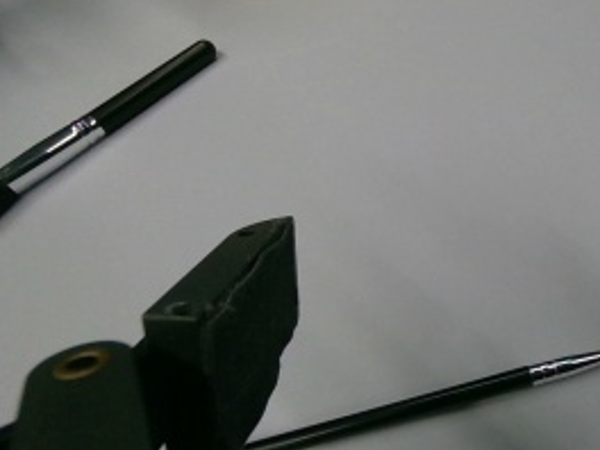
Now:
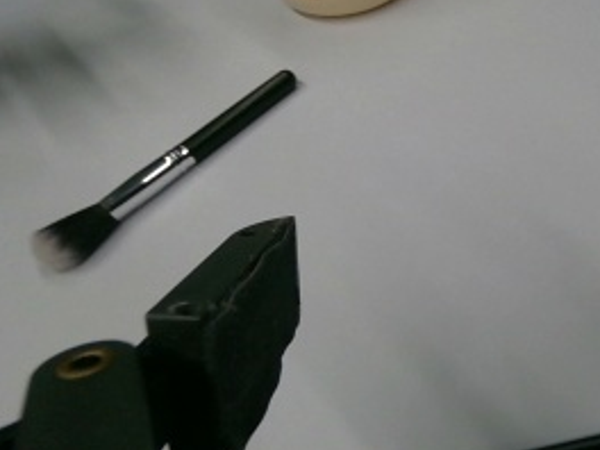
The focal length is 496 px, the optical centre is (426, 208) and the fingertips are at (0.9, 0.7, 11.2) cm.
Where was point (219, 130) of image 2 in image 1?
[131, 101]
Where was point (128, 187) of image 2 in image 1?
[28, 157]
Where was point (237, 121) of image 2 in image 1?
[151, 92]
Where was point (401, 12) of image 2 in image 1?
out of view
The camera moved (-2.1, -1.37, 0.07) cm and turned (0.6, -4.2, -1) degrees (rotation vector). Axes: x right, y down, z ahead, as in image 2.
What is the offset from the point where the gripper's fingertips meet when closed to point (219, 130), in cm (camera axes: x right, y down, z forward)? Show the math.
Same point in image 1: (131, 101)
Lens distortion: small
Corrected for the turn = (131, 101) rotated by (-0.6, 4.2, 1) degrees = (181, 106)
Parallax in x = 181 - 219 = -38 px
Pixels from centre = 181 - 426 = -245 px
Depth = (focal length * move right - pixels from centre * move ahead) / parallax = (496 * (-2.1) - (-245) * 0.07) / (-38) = (-1041.6 - (-17.15)) / (-38) = -1024.45 / (-38) = 27.0 cm
Right of the camera = (x - centre x) * depth / focal length = (219 - 426) * 27.0 / 496 = -11.3 cm
Down from the camera = (y - centre y) * depth / focal length = (130 - 208) * 27.0 / 496 = -4.2 cm
From the fingertips = (right, down, depth) - fingertips = (-11.3, -4.2, 27.0) - (0.9, 0.7, 11.2) = (-12.2, -4.9, 15.8) cm
Would the fingertips close on that exact spot? no
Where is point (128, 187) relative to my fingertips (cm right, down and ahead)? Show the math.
Same point in image 1: (28, 157)
Lens distortion: small
Corrected for the turn = (28, 157) rotated by (-0.6, 4.2, 1) degrees = (86, 159)
Parallax in x = 86 - 128 = -42 px
Pixels from centre = 86 - 426 = -340 px
Depth = (focal length * move right - pixels from centre * move ahead) / parallax = (496 * (-2.1) - (-340) * 0.07) / (-42) = (-1041.6 - (-23.8)) / (-42) = -1017.8 / (-42) = 24.2 cm
Right of the camera = (x - centre x) * depth / focal length = (128 - 426) * 24.2 / 496 = -14.5 cm
Down from the camera = (y - centre y) * depth / focal length = (187 - 208) * 24.2 / 496 = -1.0 cm
From the fingertips = (right, down, depth) - fingertips = (-14.5, -1.0, 24.2) - (0.9, 0.7, 11.2) = (-15.4, -1.7, 13.0) cm
Would the fingertips close on that exact spot? no
